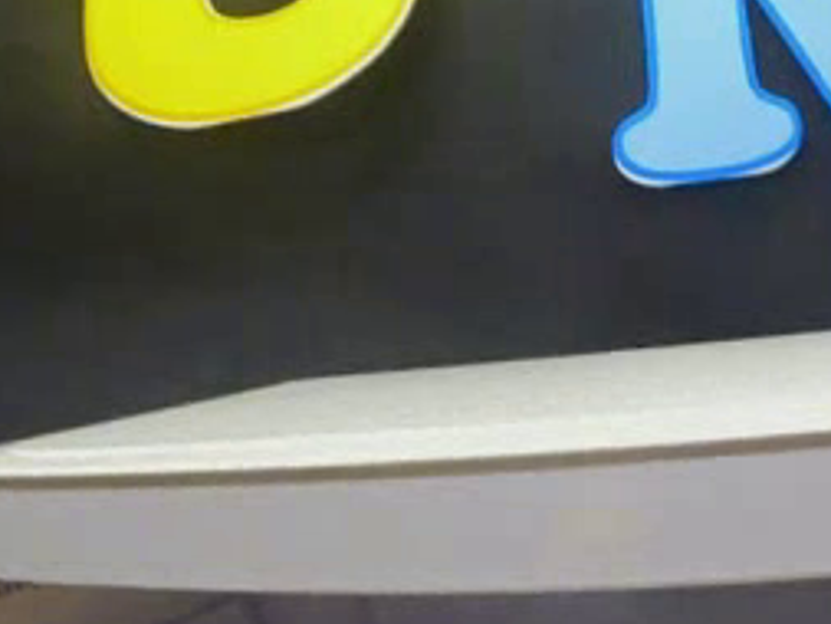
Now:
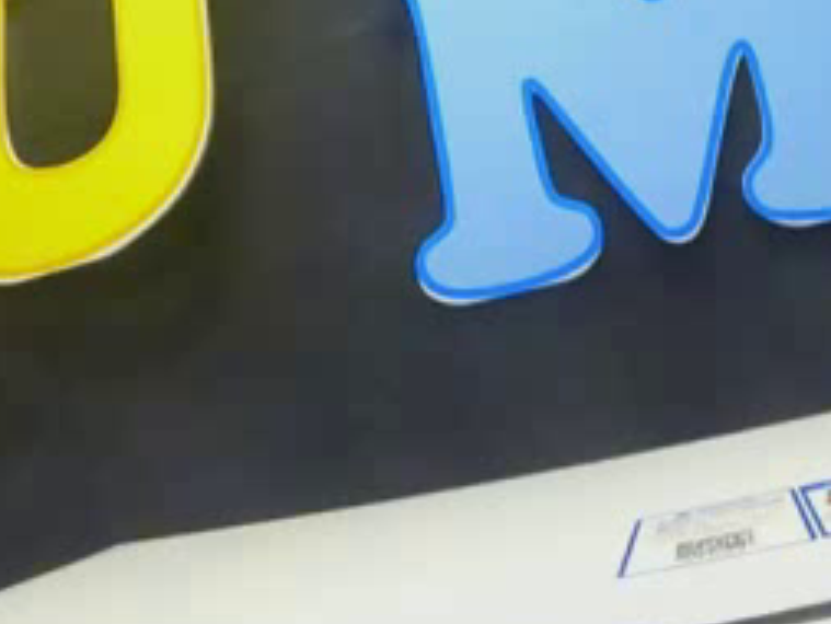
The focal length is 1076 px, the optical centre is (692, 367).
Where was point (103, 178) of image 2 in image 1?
[301, 32]
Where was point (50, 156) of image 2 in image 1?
[248, 7]
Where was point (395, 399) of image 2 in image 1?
[578, 272]
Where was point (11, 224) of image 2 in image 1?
[199, 71]
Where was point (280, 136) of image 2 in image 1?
[481, 13]
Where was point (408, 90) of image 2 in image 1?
out of view
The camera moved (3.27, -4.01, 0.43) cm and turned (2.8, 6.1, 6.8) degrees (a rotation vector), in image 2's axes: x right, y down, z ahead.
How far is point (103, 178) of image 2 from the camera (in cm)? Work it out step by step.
Same point in image 1: (301, 32)
Lens distortion: too large to triangulate
Estimated depth ≈ 62.9 cm
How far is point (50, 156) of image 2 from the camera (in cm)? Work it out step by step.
Same point in image 1: (248, 7)
Lens distortion: too large to triangulate
Estimated depth ≈ 63.1 cm
